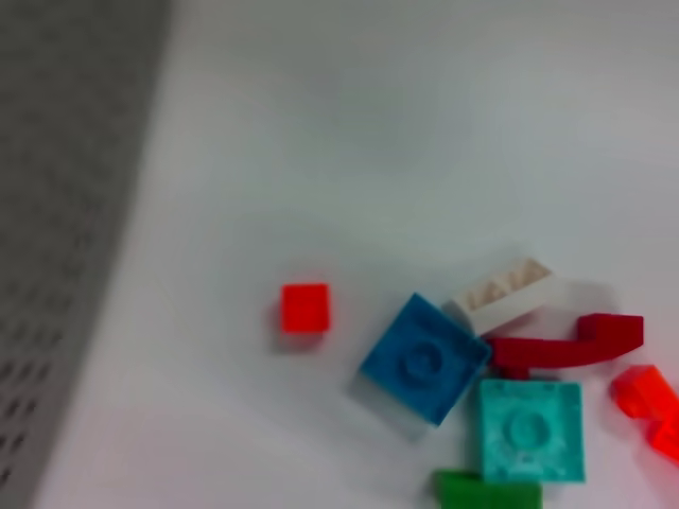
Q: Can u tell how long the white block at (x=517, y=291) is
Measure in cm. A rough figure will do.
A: It comes to about 3 cm.
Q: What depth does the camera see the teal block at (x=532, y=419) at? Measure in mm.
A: Around 209 mm.
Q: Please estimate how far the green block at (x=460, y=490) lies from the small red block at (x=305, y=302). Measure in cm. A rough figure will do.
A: It comes to 8 cm.
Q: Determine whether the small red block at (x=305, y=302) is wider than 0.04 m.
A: No
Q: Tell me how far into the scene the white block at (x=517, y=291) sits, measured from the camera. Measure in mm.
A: 209 mm from the camera.
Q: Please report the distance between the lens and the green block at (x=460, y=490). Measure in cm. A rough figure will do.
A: Approximately 20 cm.
